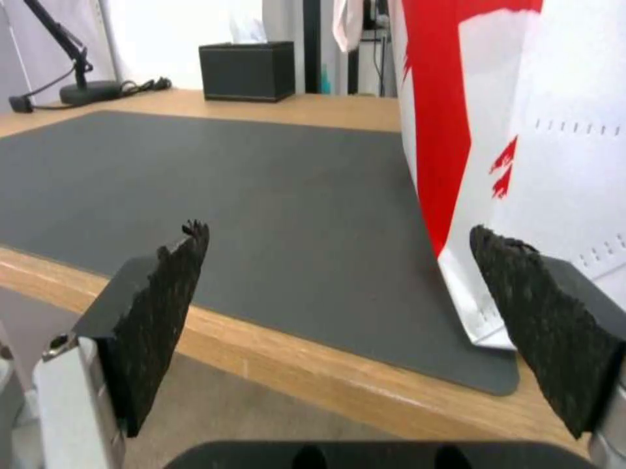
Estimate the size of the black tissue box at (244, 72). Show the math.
True size: about 22.8 cm
Endpoints: (202, 74), (294, 71)
Size in pixels = sqrt((294 - 202)^2 + (74 - 71)^2) = 92 px
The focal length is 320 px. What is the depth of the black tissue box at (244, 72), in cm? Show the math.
Distance from the camera = focal length * true size / size in pixels = 320 * 22.8 / 92 = 79.3 cm
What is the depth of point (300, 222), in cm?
32.5
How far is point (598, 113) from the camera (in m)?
0.14
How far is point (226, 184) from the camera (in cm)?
40.0
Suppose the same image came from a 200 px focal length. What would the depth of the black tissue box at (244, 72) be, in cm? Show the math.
Distance from the camera = focal length * true size / size in pixels = 200 * 22.8 / 92 = 49.6 cm
